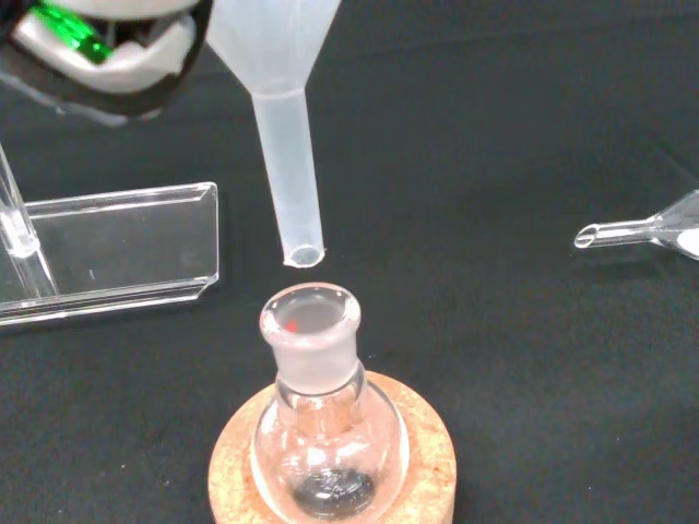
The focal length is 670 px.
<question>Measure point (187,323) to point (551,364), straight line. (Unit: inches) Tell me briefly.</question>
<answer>distance from point (187,323) to point (551,364) is roughly 6.4 inches</answer>
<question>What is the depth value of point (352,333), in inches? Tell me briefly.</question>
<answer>The camera is separated from point (352,333) by 7.1 inches.</answer>
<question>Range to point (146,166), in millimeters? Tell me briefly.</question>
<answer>The camera is separated from point (146,166) by 432 millimeters.</answer>
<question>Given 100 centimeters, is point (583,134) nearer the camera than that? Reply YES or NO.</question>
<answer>YES</answer>
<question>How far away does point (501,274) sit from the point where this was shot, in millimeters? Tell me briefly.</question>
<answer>The depth of point (501,274) is 332 millimeters.</answer>
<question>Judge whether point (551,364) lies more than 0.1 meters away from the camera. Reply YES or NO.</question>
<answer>YES</answer>
